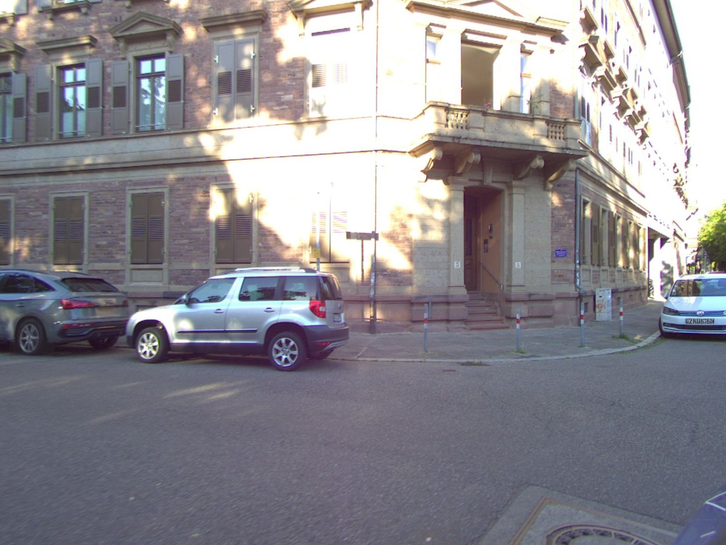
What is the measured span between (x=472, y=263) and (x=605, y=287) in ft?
16.0

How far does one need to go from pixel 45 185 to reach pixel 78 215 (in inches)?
62.2

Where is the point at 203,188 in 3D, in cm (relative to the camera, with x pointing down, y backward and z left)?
(-230, -1317, 454)

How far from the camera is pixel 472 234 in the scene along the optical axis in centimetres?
1481

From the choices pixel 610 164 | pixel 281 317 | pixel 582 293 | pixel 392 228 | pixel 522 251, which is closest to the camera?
pixel 281 317

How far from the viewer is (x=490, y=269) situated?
14.2m

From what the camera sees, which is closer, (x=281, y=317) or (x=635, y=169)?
(x=281, y=317)

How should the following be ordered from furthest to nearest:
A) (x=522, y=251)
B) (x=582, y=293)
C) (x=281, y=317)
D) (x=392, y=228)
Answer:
(x=582, y=293) > (x=522, y=251) > (x=392, y=228) > (x=281, y=317)

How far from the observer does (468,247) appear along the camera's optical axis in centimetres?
1553

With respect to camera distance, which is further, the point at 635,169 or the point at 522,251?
the point at 635,169

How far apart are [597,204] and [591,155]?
63.9 inches

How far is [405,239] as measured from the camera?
12426 mm

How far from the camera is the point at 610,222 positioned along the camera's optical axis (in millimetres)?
18007

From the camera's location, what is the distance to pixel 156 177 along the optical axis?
44.4 feet

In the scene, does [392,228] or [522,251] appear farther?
[522,251]

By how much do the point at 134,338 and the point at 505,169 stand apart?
1030 cm

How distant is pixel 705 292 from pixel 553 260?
3661 millimetres

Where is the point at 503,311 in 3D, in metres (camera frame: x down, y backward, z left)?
(1.07, -13.70, -4.00)

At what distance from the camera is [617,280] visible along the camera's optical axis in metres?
18.8

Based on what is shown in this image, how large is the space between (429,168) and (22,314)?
966cm

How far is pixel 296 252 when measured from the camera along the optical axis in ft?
41.5

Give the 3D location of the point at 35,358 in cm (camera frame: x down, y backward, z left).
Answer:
(147, -810, 580)

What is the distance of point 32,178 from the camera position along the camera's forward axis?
14381 mm
